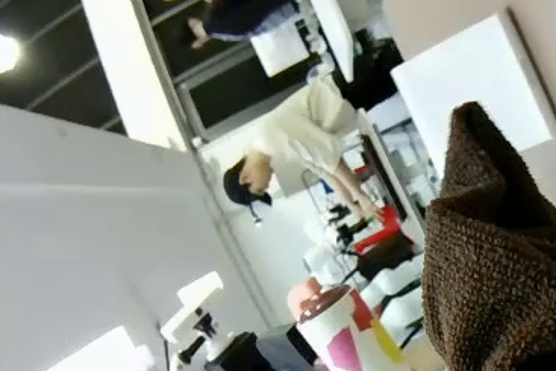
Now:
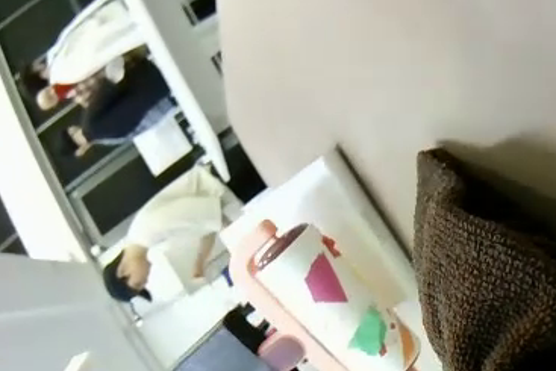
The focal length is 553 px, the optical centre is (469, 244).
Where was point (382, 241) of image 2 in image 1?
[533, 89]
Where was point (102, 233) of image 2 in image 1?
[205, 126]
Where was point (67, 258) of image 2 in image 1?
[167, 144]
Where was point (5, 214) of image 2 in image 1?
[110, 97]
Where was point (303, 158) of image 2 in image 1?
[465, 30]
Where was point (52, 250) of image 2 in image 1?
[152, 135]
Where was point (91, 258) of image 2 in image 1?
[192, 148]
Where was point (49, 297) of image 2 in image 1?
[145, 179]
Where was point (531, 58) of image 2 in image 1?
out of view
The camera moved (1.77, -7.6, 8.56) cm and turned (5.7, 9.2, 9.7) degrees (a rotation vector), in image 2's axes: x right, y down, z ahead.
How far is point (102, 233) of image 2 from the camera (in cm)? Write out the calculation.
In image 1: (205, 126)
Lens distortion: too large to triangulate
Depth ≈ 462.5 cm
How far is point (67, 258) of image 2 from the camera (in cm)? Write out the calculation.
In image 1: (167, 144)
Lens distortion: too large to triangulate
Depth ≈ 438.6 cm
